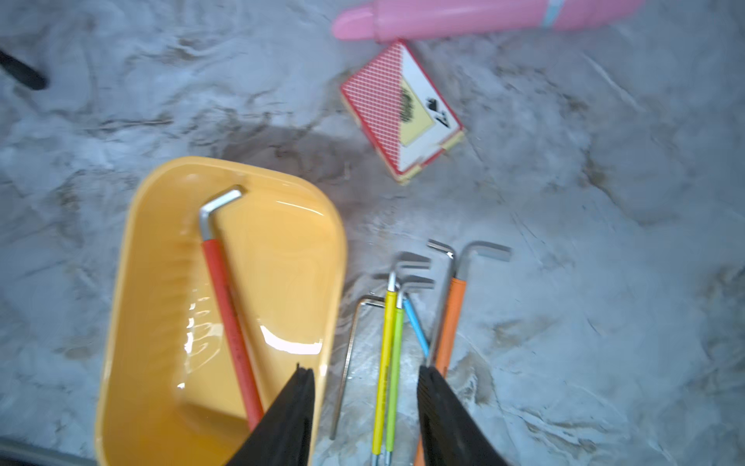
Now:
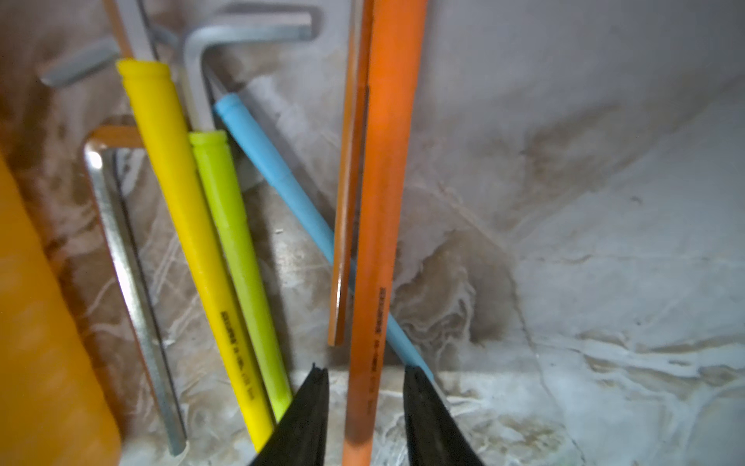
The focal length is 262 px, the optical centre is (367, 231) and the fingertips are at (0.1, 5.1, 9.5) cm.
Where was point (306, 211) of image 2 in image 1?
[421, 336]
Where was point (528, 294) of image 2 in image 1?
[498, 384]
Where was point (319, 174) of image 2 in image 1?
[426, 323]
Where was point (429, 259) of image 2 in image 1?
[460, 361]
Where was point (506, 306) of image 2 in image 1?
[489, 388]
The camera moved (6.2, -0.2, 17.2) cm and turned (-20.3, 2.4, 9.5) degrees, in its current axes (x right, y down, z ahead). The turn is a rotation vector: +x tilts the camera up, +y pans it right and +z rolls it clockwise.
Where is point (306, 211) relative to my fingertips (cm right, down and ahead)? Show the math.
Same point in image 1: (421, 336)
Lens distortion: small
Corrected for the turn = (421, 336) rotated by (20.3, -2.4, -9.5) degrees = (414, 230)
Shift in x = 414 - 306 = 108 px
Pixels from centre = 414 - 367 = 47 px
Depth = (focal length * move right - pixels from centre * move ahead) / shift = (262 * 6.2 - 47 * 17.2) / 108 = (1624.4 - 808.4) / 108 = 816 / 108 = 7.6 cm
Right of the camera = (x - centre x) * depth / focal length = (306 - 367) * 7.6 / 262 = -1.8 cm
Down from the camera = (y - centre y) * depth / focal length = (211 - 231) * 7.6 / 262 = -0.6 cm
Offset = (right, down, depth) - fingertips = (-1.8, -0.6, 7.6) - (0.1, 5.1, 9.5) = (-1.9, -5.7, -1.9) cm
Is that point where the fingertips would close? no
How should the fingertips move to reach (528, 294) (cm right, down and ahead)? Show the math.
Same point in image 1: (498, 384)
Lens distortion: small
Corrected for the turn = (498, 384) rotated by (20.3, -2.4, -9.5) degrees = (484, 257)
Shift in x = 484 - 528 = -44 px
Pixels from centre = 484 - 367 = 117 px
Depth = (focal length * move right - pixels from centre * move ahead) / shift = (262 * 6.2 - 117 * 17.2) / (-44) = (1624.4 - 2012.4) / (-44) = -388 / (-44) = 8.8 cm
Right of the camera = (x - centre x) * depth / focal length = (528 - 367) * 8.8 / 262 = 5.4 cm
Down from the camera = (y - centre y) * depth / focal length = (294 - 231) * 8.8 / 262 = 2.1 cm
Offset = (right, down, depth) - fingertips = (5.4, 2.1, 8.8) - (0.1, 5.1, 9.5) = (5.3, -3.0, -0.7) cm
Is that point where the fingertips would close? no
